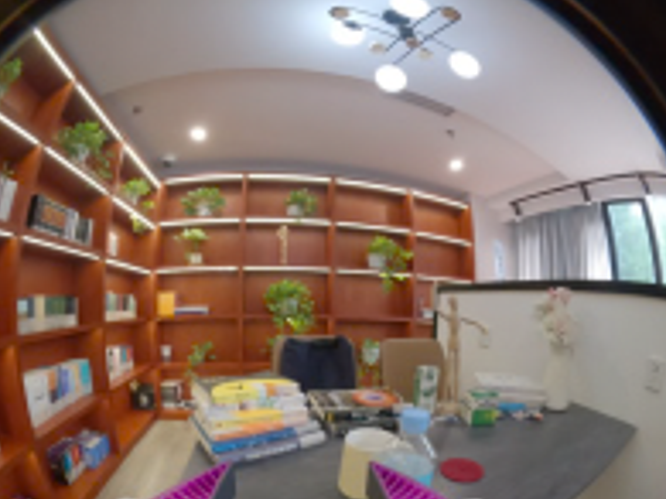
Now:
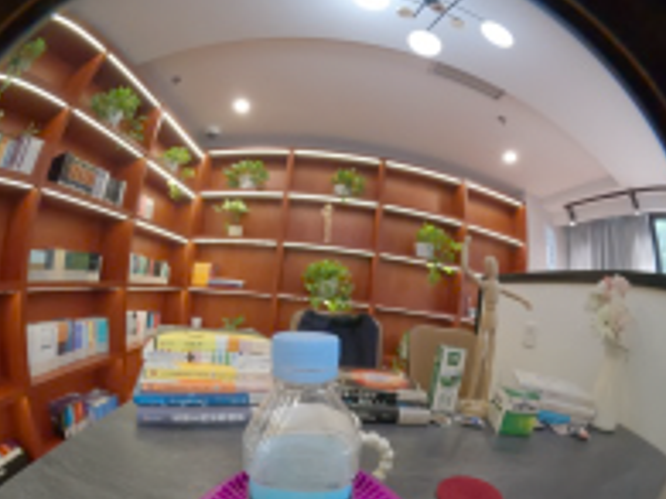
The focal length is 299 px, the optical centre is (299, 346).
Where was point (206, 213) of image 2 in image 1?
[165, 243]
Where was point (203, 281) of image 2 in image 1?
[168, 311]
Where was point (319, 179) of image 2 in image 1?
[272, 201]
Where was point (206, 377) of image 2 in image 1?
[260, 421]
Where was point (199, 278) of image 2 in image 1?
[165, 308]
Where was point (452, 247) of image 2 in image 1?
[403, 256]
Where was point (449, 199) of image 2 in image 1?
[396, 209]
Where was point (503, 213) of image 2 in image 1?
[449, 216]
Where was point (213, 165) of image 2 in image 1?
[169, 194]
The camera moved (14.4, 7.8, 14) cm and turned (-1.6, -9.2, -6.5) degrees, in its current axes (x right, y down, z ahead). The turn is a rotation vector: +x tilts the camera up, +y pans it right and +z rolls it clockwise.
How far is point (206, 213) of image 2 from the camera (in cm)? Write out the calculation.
Same point in image 1: (165, 243)
Lens distortion: too large to triangulate
Depth ~ 256.5 cm
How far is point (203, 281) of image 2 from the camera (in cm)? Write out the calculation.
Same point in image 1: (168, 311)
Lens distortion: too large to triangulate
Depth ~ 254.8 cm
